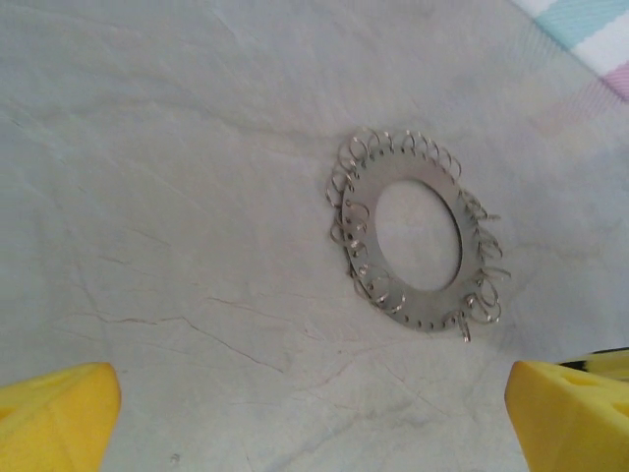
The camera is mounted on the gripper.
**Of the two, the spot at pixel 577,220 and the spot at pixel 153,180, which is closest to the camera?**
spot at pixel 153,180

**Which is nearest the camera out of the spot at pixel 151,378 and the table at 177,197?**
spot at pixel 151,378

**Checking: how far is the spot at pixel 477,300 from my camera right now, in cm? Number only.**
29.7

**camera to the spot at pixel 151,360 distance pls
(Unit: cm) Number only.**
17.4

